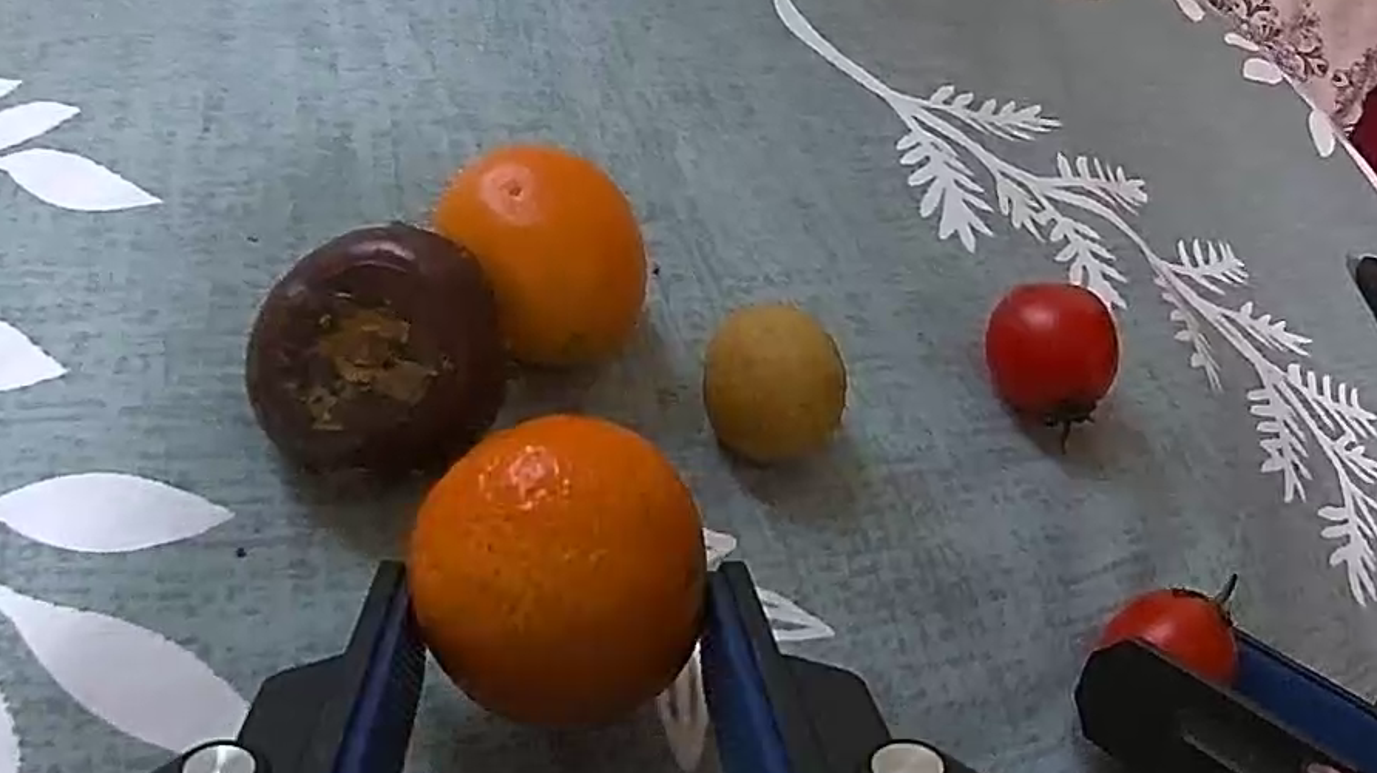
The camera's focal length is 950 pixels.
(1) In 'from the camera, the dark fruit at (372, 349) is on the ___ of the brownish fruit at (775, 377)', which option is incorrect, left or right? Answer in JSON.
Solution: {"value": "right"}
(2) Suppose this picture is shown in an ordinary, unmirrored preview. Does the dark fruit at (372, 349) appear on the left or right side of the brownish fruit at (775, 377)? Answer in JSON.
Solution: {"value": "left"}
